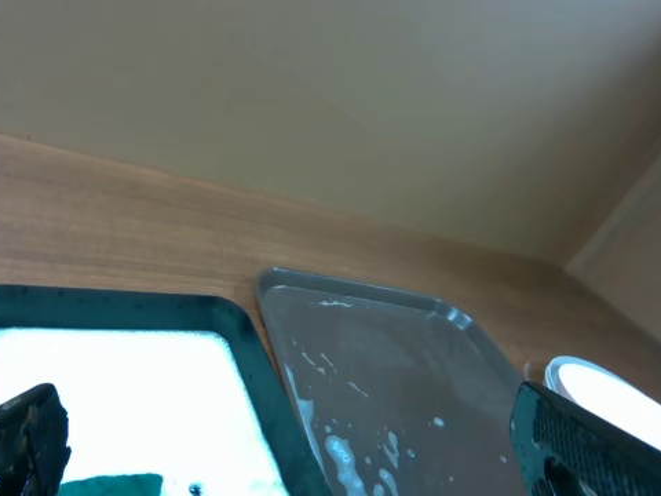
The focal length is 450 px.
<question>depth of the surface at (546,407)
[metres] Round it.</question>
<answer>0.09</answer>
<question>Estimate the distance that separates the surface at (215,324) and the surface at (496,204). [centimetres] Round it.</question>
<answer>66</answer>
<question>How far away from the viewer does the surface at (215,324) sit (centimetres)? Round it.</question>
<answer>35</answer>
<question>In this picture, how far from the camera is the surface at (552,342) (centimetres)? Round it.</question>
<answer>66</answer>
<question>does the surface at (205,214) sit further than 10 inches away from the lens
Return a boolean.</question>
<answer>true</answer>
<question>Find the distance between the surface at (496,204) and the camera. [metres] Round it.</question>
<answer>0.86</answer>
